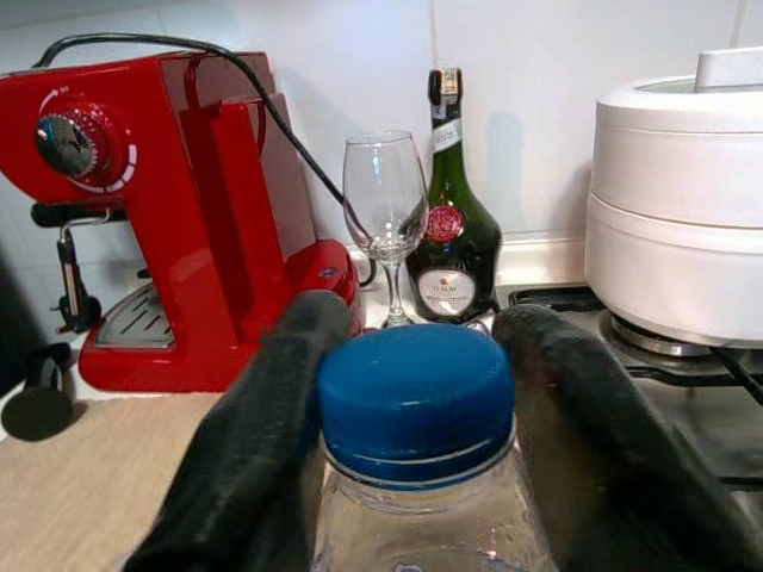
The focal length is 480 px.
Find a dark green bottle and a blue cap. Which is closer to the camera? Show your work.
Dark green bottle: at (450, 232), depth ≈ 45.1 cm
Blue cap: at (415, 400), depth ≈ 6.6 cm
Compare the depths: 6.6 < 45.1
Answer: blue cap
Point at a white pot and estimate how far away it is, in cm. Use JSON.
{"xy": [677, 228], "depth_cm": 31.1}
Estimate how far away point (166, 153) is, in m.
0.352
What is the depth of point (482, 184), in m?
0.546
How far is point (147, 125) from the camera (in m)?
0.345
